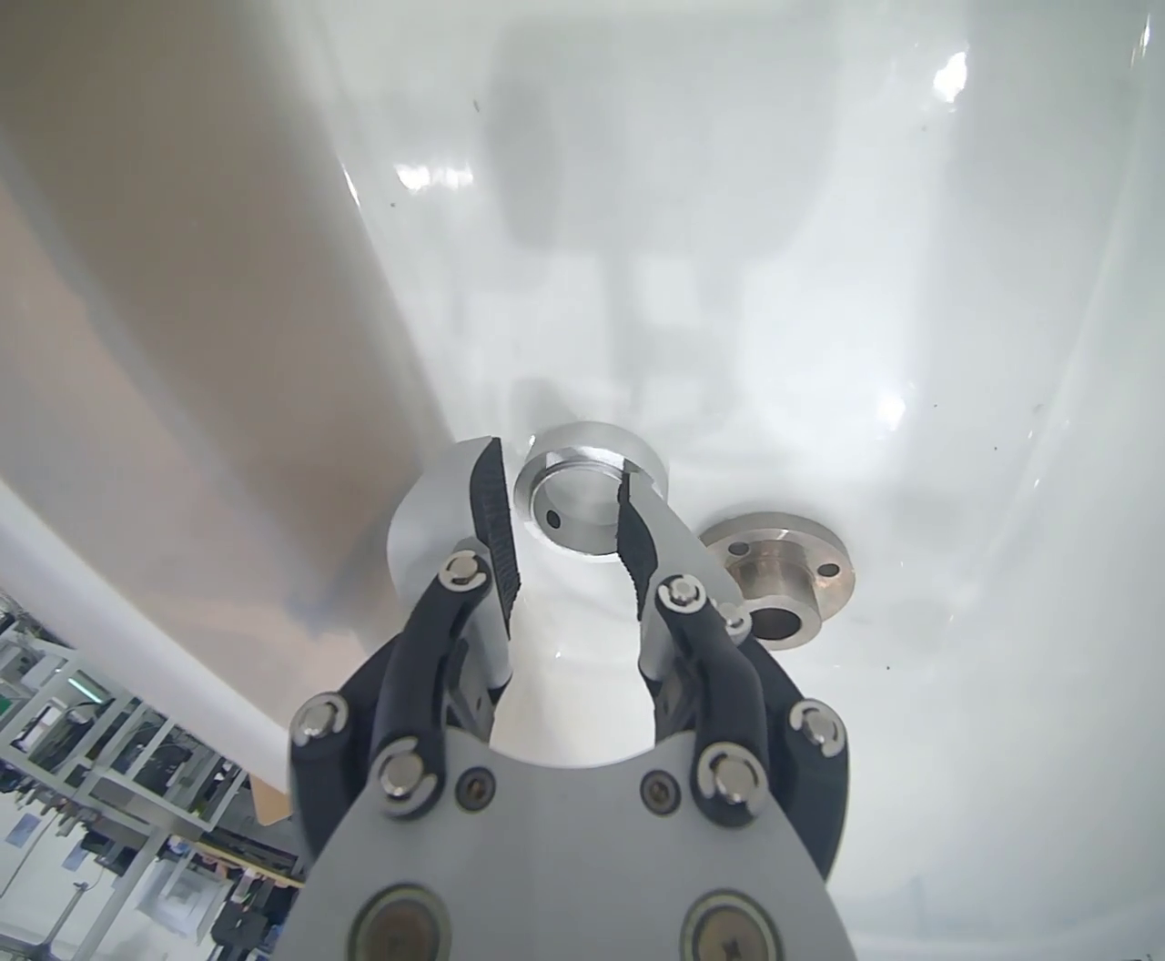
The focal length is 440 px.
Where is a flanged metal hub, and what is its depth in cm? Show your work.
Location: (790, 565)
Edge pixels: (756, 513), (819, 628)
Size in pixels = √((819 - 756)² + (628 - 513)²) = 131 px
Actual size ≈ 4.0 cm
Distance = focal length · actual size / size in pixels = 440 · 4.0 / 131 = 13.4 cm
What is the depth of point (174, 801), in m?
2.829
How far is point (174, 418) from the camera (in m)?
0.075
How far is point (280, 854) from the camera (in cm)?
284.6
